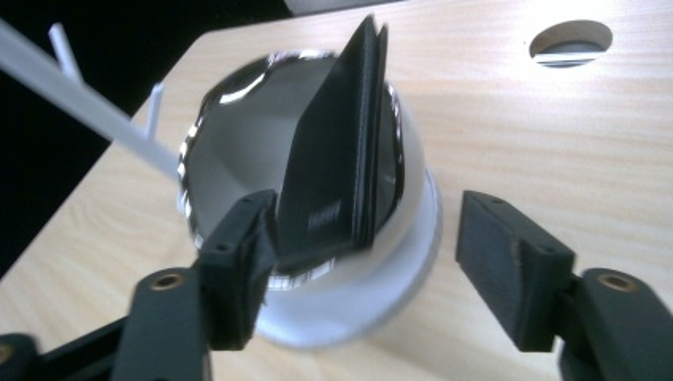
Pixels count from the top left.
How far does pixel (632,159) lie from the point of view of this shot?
195 mm
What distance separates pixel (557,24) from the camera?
269 mm
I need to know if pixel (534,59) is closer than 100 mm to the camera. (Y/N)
N
